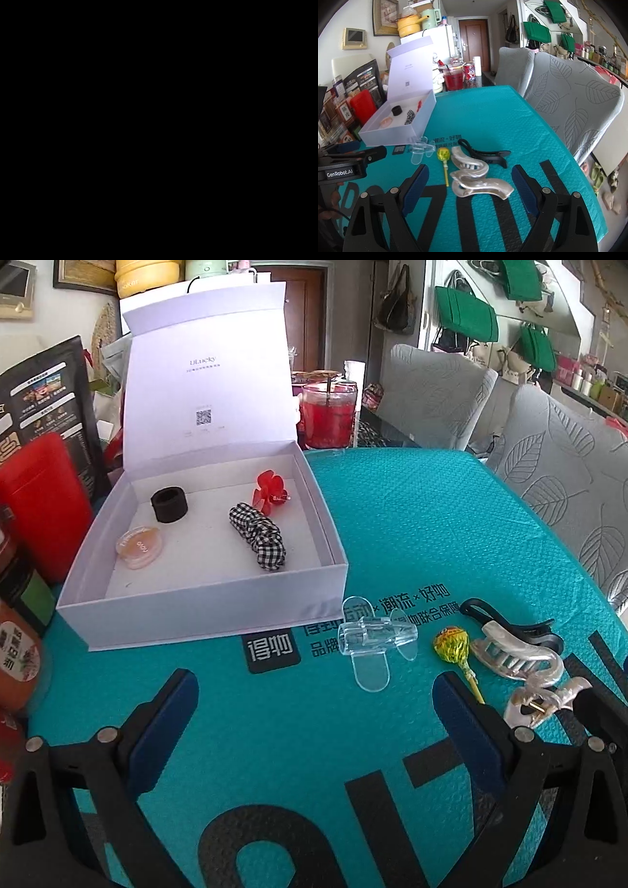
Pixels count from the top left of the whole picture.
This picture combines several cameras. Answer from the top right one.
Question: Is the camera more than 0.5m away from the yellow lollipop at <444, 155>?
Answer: no

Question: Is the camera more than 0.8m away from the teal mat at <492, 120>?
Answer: no

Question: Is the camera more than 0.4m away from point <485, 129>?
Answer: no

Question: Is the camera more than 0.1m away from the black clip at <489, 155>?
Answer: yes

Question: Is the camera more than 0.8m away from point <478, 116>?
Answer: no

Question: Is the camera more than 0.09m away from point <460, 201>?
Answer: yes

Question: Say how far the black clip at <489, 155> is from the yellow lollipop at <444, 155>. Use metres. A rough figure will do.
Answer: about 0.08m

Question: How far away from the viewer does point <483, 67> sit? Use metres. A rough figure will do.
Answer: about 3.55m

